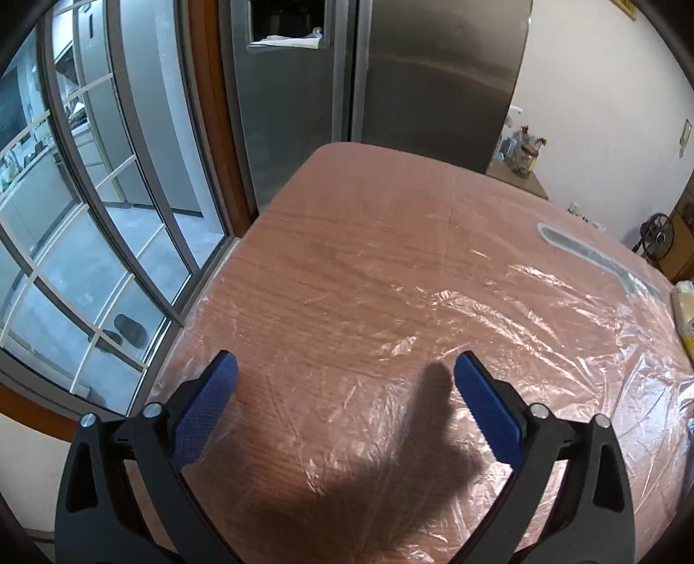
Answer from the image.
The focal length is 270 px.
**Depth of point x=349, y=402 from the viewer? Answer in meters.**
Roughly 0.105 meters from the viewpoint.

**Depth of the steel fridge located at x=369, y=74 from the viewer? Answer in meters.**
Roughly 0.573 meters from the viewpoint.

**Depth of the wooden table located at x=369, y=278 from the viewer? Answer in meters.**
Roughly 0.144 meters from the viewpoint.

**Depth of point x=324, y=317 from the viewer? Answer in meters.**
Roughly 0.129 meters from the viewpoint.

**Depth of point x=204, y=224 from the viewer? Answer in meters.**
Roughly 1.309 meters from the viewpoint.

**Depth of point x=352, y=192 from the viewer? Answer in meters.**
Roughly 0.189 meters from the viewpoint.

